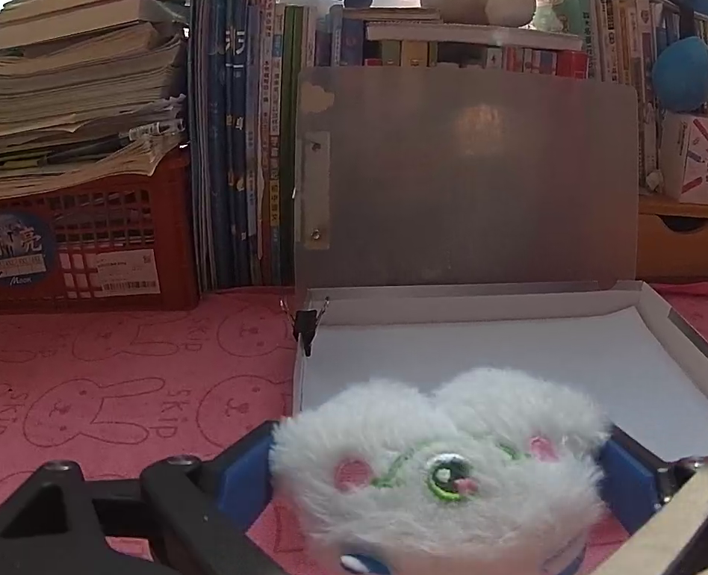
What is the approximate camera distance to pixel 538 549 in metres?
0.103

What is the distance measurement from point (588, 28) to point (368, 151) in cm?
25.7

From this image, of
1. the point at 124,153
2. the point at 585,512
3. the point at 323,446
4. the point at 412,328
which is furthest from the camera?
the point at 412,328

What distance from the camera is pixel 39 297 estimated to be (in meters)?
0.494

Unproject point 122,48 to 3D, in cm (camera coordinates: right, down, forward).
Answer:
(-19.6, -19.4, 40.4)

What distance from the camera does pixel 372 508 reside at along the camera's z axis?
112 mm

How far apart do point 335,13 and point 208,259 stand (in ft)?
0.815

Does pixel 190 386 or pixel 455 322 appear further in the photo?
pixel 455 322

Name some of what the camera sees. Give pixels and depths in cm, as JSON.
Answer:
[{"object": "white plush", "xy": [441, 467], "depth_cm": 11.6}, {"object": "black binder clip", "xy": [311, 328], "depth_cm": 39.7}, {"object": "open box", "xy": [703, 370], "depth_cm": 35.9}]

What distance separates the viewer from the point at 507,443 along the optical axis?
0.397ft

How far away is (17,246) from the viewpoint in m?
0.474

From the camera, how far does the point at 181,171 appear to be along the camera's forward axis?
1.509 feet

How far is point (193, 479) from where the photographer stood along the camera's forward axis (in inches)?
4.00

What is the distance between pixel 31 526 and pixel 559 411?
0.119 metres

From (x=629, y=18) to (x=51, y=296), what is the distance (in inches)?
25.80

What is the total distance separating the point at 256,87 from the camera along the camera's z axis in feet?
1.492

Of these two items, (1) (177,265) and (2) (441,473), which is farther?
(1) (177,265)

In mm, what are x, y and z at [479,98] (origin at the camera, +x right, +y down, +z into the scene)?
(109, -170, 473)
